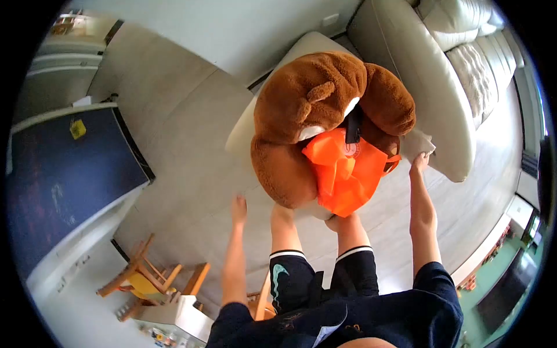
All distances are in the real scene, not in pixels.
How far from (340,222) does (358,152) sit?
0.294m

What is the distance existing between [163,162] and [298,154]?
48.06 inches

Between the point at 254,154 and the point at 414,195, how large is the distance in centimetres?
50.4

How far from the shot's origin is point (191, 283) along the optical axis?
4.376ft

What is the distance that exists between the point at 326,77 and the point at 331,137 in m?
0.207

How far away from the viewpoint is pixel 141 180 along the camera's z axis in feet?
4.112

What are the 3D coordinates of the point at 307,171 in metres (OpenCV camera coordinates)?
(0.091, -0.029, 0.573)

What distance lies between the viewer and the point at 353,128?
0.583m

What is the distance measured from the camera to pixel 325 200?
0.652m

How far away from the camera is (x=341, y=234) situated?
682 mm

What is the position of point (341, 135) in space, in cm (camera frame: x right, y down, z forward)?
(20.8, -14.8, 55.5)

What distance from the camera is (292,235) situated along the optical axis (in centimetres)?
66.8

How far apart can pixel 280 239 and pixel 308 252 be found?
2.555 ft

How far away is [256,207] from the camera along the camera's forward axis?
1307mm

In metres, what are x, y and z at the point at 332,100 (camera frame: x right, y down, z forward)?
(0.122, -0.181, 0.363)

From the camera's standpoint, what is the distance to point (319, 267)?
4.684 feet

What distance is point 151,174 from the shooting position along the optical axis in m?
1.242

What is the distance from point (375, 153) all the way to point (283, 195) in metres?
0.365
